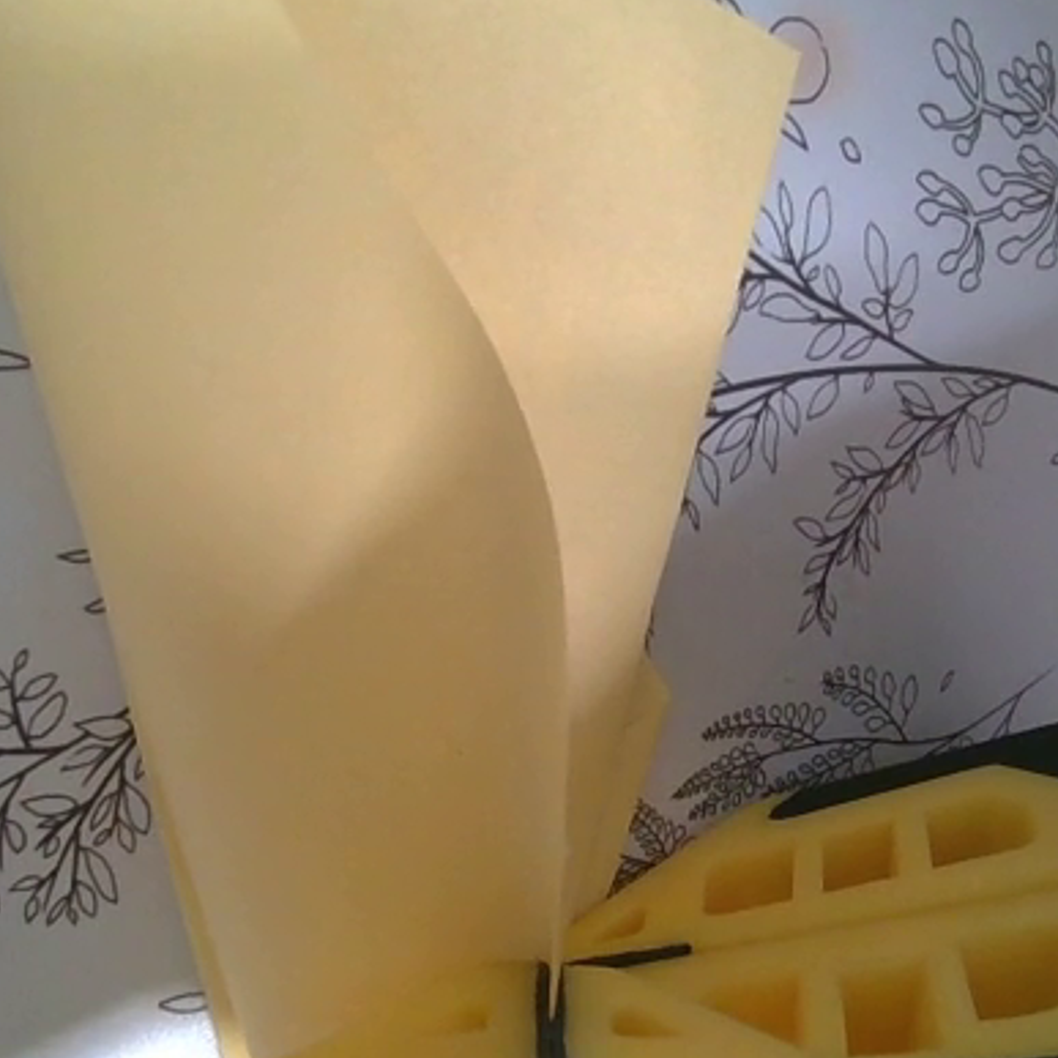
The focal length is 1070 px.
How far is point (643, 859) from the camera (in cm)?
12.6
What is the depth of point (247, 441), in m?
0.083
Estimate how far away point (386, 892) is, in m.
0.091
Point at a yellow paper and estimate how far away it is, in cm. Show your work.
Position in the image: (296, 449)
Edges: (84, 521), (512, 397)
Apparent span = √((512 - 84)² + (521 - 397)²) = 446 px
Actual span ≈ 3.7 cm
Distance from the camera = focal length · actual span / apparent span = 1070 · 3.7 / 446 = 8.9 cm
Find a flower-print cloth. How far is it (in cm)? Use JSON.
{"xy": [985, 479], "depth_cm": 13.9}
